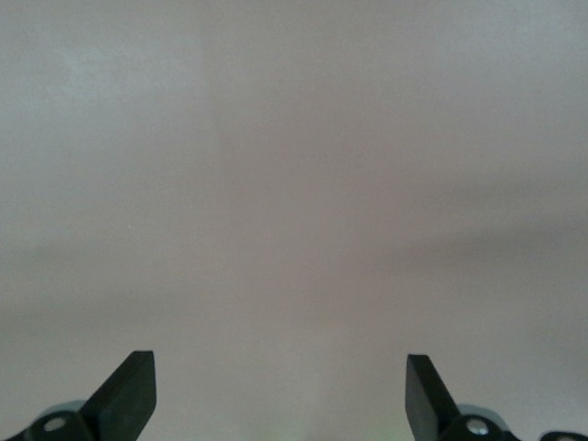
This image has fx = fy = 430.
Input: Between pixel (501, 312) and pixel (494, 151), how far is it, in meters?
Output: Roughly 0.236 m.
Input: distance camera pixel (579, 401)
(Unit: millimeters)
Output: Approximately 644 mm.
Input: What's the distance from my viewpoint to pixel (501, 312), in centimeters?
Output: That's 61.1 cm.
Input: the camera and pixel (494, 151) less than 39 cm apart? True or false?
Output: False
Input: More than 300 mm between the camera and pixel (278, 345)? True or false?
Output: True
